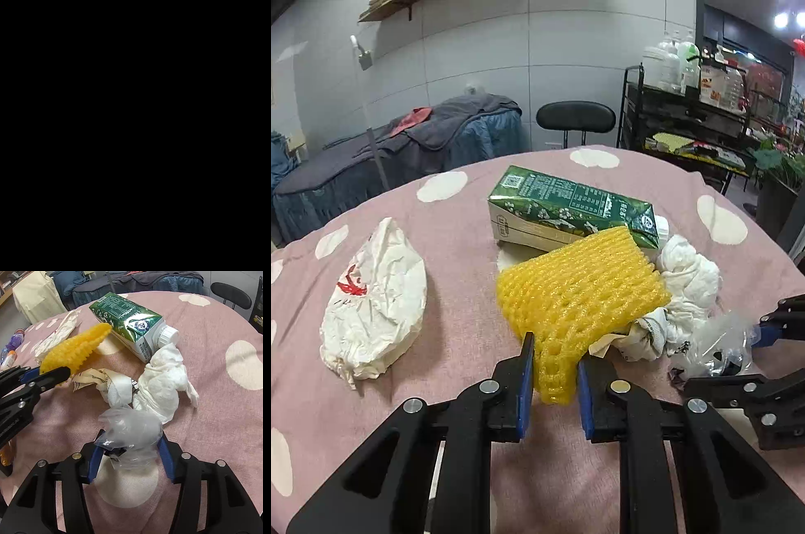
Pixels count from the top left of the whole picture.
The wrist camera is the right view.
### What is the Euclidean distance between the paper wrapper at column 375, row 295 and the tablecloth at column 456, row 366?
3.1 inches or so.

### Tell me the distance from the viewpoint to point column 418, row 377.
Roughly 5.3 inches from the viewpoint.

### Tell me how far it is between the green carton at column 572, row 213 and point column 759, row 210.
The distance is about 90.3 inches.

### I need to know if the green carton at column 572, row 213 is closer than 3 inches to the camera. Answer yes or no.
No

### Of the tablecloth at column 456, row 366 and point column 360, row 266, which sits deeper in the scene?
That would be point column 360, row 266.

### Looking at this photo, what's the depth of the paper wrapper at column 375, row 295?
Its depth is about 6.0 inches.

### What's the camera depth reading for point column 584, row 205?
Looks like 6.5 inches.

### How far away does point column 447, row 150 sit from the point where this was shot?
The depth is 23.9 inches.

